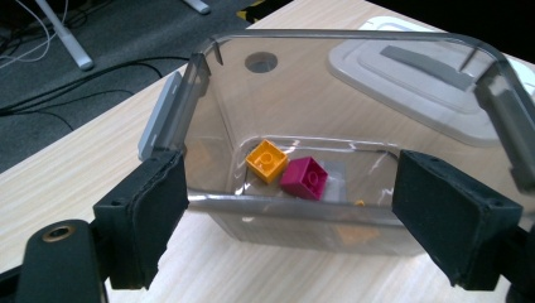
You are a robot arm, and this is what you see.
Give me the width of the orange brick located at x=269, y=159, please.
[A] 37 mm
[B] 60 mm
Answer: [A] 37 mm
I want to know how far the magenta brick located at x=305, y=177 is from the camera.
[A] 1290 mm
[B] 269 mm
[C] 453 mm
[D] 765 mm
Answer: [B] 269 mm
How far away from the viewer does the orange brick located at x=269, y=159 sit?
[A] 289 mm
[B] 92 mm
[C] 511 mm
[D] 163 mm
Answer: [A] 289 mm
